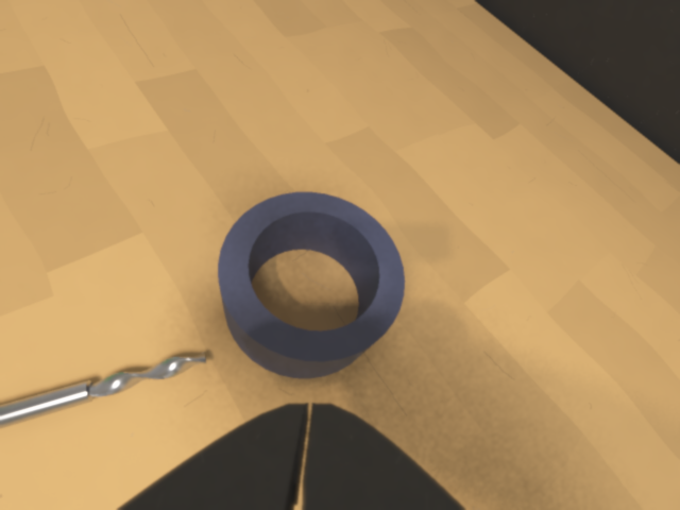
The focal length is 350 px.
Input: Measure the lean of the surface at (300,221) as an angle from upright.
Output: 0 deg
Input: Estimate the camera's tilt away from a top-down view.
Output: 32 deg
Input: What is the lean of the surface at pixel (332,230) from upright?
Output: 0 deg
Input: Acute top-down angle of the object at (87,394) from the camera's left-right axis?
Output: 20 deg
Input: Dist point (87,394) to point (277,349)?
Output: 0.102 meters
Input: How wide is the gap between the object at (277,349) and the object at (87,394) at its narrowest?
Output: 0.018 meters
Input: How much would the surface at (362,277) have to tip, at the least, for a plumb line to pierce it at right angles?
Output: 90 deg
